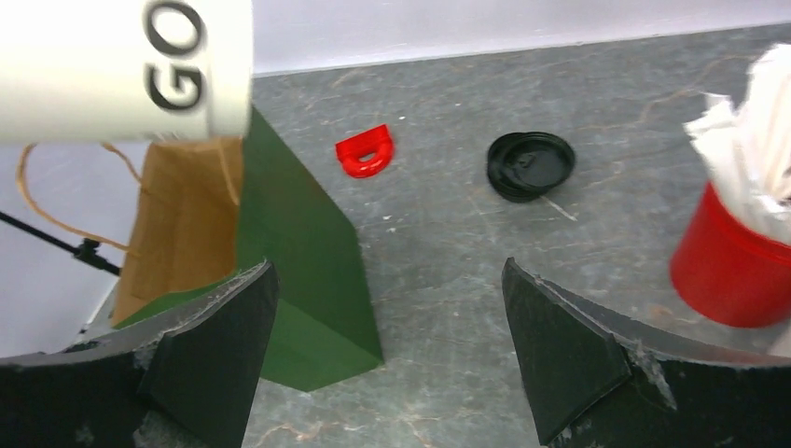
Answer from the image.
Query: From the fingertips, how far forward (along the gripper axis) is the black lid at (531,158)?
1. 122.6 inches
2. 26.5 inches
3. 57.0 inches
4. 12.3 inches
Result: 4. 12.3 inches
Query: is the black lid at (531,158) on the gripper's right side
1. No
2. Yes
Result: 2. Yes
